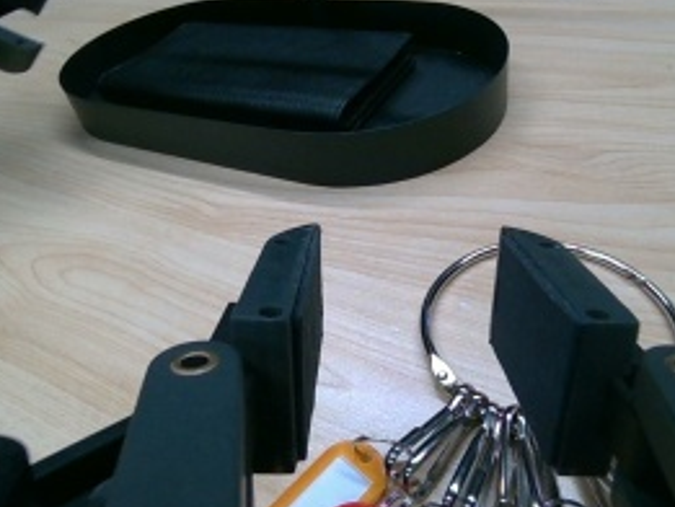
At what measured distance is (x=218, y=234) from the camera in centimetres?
26.1

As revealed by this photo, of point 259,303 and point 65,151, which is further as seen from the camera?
point 65,151

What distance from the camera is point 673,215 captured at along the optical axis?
218 mm

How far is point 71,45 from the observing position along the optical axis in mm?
495

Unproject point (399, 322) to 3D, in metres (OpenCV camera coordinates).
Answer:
(0.023, 0.025, 0.203)

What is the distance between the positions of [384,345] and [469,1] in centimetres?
32.9

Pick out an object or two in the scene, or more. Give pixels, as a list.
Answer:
- ring (430, 309)

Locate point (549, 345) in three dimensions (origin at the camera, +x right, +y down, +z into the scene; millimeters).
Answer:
(30, 13, 79)

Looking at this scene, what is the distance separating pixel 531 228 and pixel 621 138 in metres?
0.079

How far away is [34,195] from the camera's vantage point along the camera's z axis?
0.316 m

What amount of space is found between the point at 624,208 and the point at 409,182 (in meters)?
0.093

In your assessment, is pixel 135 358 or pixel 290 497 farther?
pixel 135 358

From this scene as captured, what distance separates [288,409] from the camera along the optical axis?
78 millimetres

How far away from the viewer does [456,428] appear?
16.0 centimetres

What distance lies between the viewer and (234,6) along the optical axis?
420 millimetres

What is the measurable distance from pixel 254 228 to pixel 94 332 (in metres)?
0.079

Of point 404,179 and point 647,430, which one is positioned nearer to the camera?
point 647,430

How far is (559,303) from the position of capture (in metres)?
0.076
